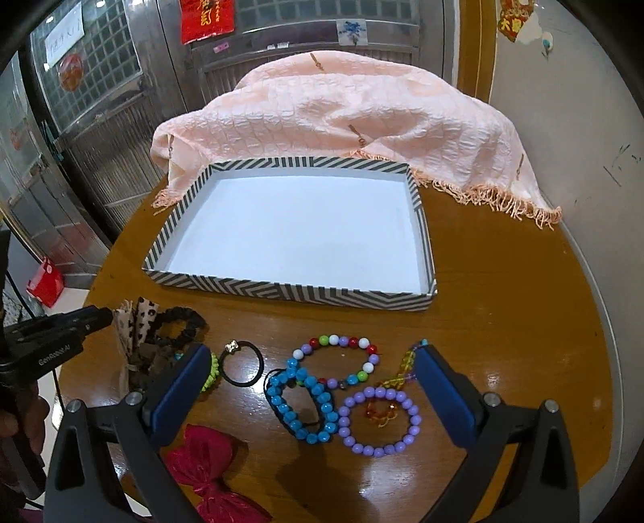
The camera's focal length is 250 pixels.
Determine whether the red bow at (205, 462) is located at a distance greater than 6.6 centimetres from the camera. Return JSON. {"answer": true}
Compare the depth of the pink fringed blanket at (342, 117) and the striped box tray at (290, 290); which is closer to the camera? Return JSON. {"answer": "striped box tray"}
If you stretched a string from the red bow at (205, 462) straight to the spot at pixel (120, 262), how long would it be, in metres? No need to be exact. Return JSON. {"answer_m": 0.35}
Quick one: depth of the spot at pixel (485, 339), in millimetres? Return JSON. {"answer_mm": 204}
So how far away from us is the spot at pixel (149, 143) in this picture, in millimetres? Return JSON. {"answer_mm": 692}
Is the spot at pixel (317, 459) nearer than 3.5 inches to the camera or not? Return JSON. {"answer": false}
